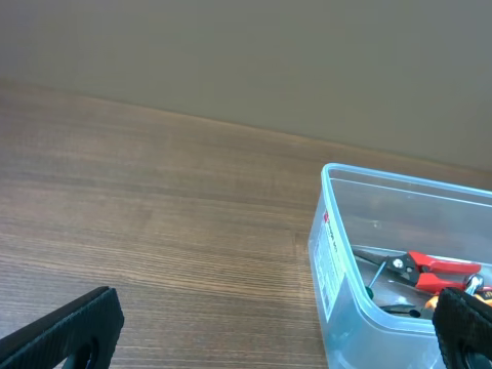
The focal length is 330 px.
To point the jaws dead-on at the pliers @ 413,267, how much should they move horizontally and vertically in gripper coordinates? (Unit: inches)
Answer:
5.7 inches to the right, 6.6 inches down
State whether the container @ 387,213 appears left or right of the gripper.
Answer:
right
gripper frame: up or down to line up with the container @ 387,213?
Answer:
down
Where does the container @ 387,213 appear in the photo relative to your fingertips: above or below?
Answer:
above
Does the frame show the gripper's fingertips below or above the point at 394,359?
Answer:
above
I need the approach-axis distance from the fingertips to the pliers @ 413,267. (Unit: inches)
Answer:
8.5 inches
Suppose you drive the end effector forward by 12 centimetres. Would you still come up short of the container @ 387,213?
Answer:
yes
